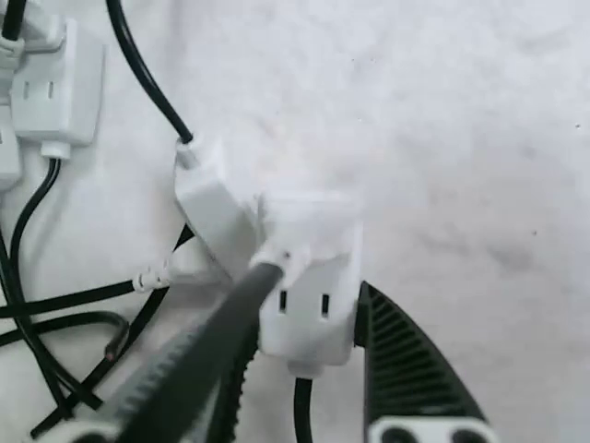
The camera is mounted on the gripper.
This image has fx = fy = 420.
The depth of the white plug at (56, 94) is 17 cm.
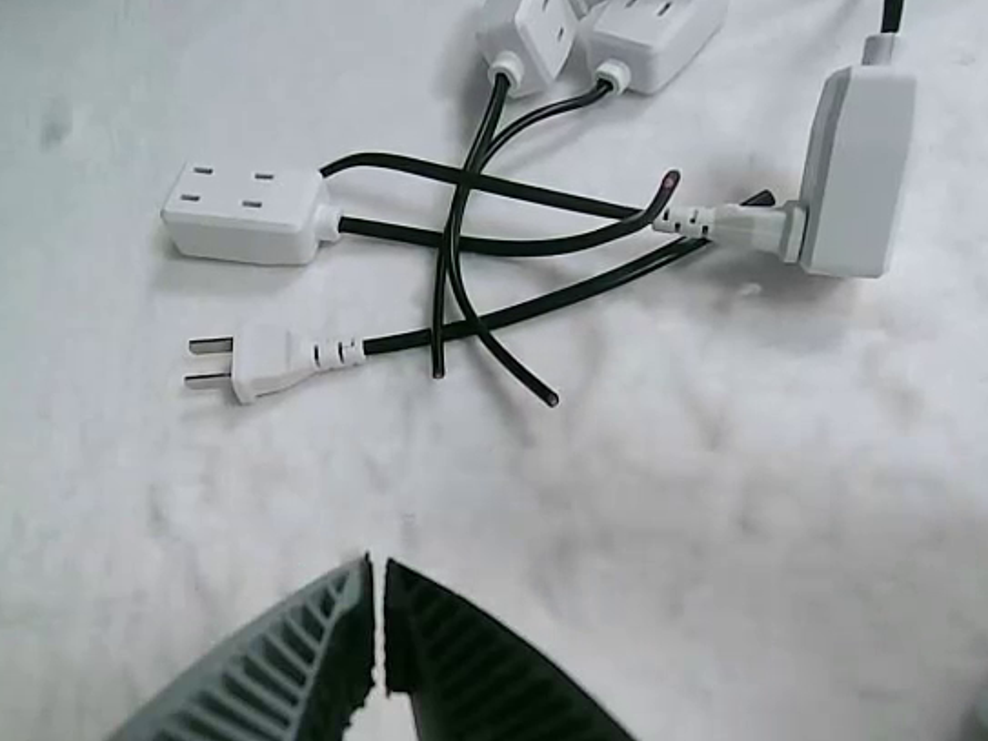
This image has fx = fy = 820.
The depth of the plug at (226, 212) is 26 cm.
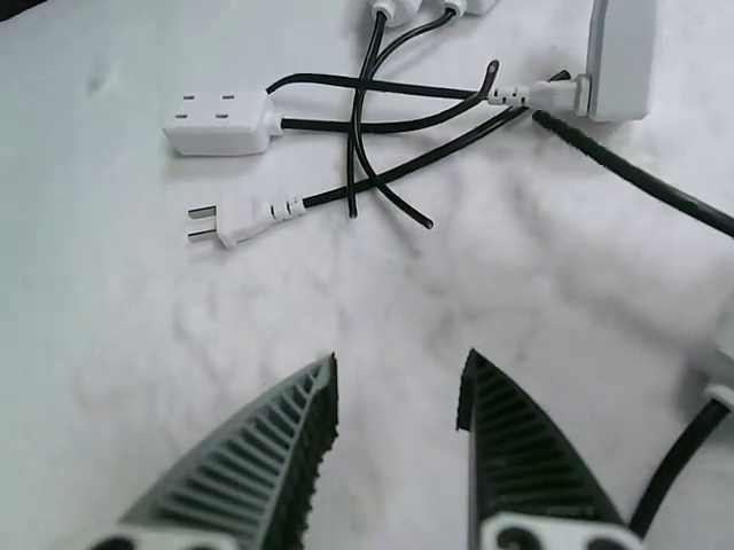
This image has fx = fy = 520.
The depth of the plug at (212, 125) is 24 cm.
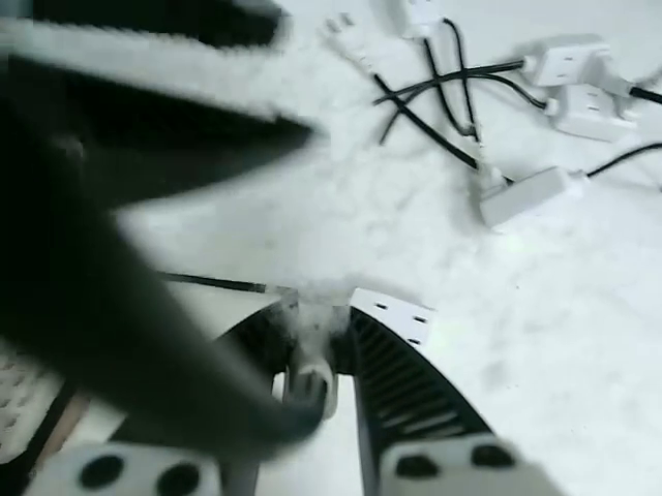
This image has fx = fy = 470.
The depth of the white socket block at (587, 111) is 31 cm.
